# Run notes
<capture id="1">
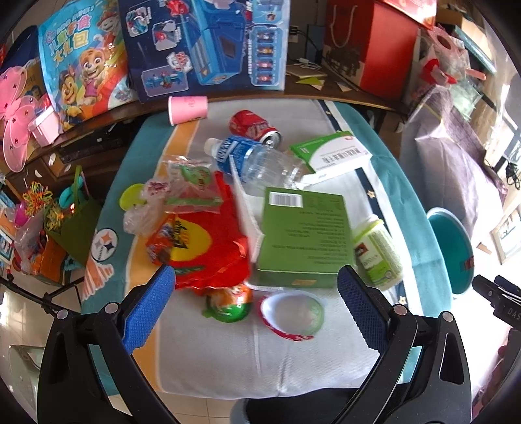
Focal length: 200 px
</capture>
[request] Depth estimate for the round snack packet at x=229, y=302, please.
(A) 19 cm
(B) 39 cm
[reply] (A) 19 cm
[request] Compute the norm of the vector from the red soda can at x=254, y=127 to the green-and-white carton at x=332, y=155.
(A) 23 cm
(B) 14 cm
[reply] (B) 14 cm
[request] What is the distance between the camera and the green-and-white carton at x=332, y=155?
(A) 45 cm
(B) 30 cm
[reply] (B) 30 cm
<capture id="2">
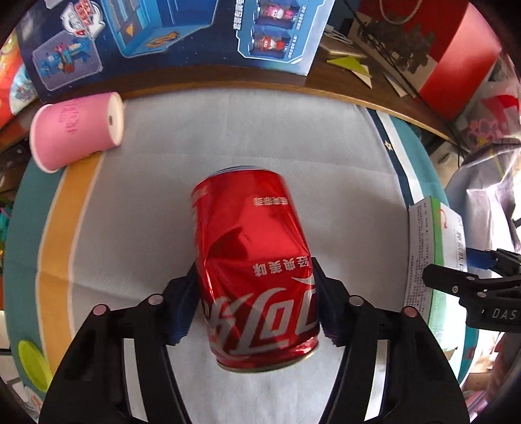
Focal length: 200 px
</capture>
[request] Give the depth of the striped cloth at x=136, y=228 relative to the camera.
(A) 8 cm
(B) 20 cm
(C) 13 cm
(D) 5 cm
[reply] (C) 13 cm
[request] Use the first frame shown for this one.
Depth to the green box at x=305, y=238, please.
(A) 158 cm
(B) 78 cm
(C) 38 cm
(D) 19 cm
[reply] (D) 19 cm
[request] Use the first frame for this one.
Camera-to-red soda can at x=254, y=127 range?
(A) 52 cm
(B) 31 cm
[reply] (B) 31 cm
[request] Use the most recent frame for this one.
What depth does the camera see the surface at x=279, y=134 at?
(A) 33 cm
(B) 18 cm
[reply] (B) 18 cm
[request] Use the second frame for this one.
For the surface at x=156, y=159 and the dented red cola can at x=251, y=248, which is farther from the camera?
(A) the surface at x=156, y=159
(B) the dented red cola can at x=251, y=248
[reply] (A) the surface at x=156, y=159
